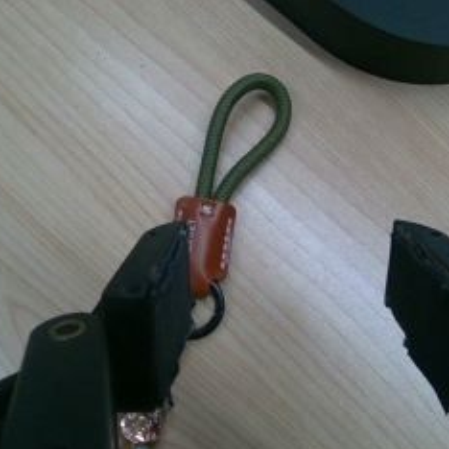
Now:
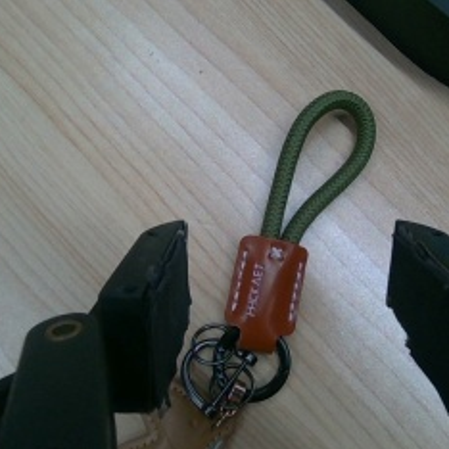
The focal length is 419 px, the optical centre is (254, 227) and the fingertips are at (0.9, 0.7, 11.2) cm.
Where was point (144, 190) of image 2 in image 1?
[95, 168]
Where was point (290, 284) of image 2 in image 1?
[221, 237]
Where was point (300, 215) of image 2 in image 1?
[227, 179]
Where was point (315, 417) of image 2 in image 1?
[250, 351]
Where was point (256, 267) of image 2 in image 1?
[190, 222]
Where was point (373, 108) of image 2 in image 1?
[289, 87]
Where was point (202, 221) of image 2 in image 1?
[146, 191]
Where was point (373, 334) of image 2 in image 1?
[297, 278]
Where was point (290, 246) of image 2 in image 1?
[219, 204]
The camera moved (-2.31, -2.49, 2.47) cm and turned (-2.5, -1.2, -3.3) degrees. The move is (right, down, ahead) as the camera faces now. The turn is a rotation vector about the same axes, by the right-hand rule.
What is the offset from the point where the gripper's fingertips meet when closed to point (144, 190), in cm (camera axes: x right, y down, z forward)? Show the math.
Same point in image 1: (95, 168)
Lens distortion: small
Corrected for the turn = (95, 168) rotated by (2.5, 1.2, 3.3) degrees = (108, 141)
Disparity in y = 141 - 190 = -49 px
Pixels from centre = 141 - 227 = -86 px
Depth = (focal length × move down - pixels from centre × move ahead) / disparity = (419 × (-2.49) - (-86) × 2.47) / (-49) = (-1043.31 - (-212.42)) / (-49) = -830.89 / (-49) = 17.0 cm
Right of the camera = (x - centre x) × depth / focal length = (144 - 254) × 17.0 / 419 = -4.5 cm
Down from the camera = (y - centre y) × depth / focal length = (190 - 227) × 17.0 / 419 = -1.5 cm
Offset = (right, down, depth) - fingertips = (-4.5, -1.5, 17.0) - (0.9, 0.7, 11.2) = (-5.4, -2.2, 5.8) cm
Between the fingers? no
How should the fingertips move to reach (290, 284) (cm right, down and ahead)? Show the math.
Same point in image 1: (221, 237)
Lens distortion: small
Corrected for the turn = (221, 237) rotated by (2.5, 1.2, 3.3) degrees = (230, 217)
Disparity in y = 217 - 284 = -67 px
Pixels from centre = 217 - 227 = -10 px
Depth = (focal length × move down - pixels from centre × move ahead) / disparity = (419 × (-2.49) - (-10) × 2.47) / (-67) = (-1043.31 - (-24.7)) / (-67) = -1018.61 / (-67) = 15.2 cm
Right of the camera = (x - centre x) × depth / focal length = (290 - 254) × 15.2 / 419 = 1.3 cm
Down from the camera = (y - centre y) × depth / focal length = (284 - 227) × 15.2 / 419 = 2.1 cm
Offset = (right, down, depth) - fingertips = (1.3, 2.1, 15.2) - (0.9, 0.7, 11.2) = (0.4, 1.4, 4.0) cm
Between the fingers? no
